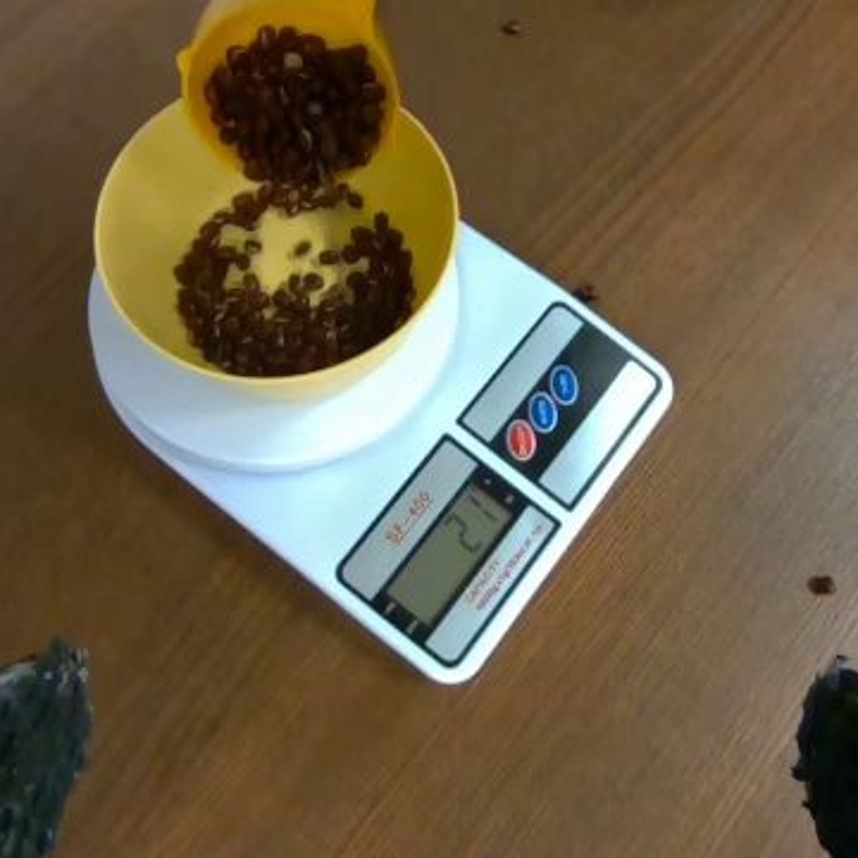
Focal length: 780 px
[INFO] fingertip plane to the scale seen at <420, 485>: 0.182 meters
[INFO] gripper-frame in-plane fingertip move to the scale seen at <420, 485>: 0.013 meters to the left, 0.074 meters down
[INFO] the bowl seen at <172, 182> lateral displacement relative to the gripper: 0.103 meters to the left
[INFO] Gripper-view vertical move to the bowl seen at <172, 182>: up
